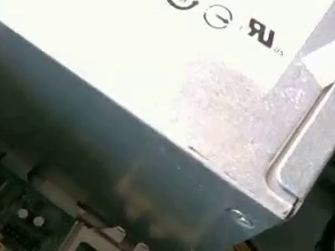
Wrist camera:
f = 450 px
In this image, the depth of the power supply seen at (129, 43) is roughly 0.089 metres.
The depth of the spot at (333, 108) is 0.088 metres.
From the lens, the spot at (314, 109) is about 0.087 metres away.
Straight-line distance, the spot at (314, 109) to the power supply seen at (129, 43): 0.037 metres.
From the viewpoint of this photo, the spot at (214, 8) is 0.094 metres away.
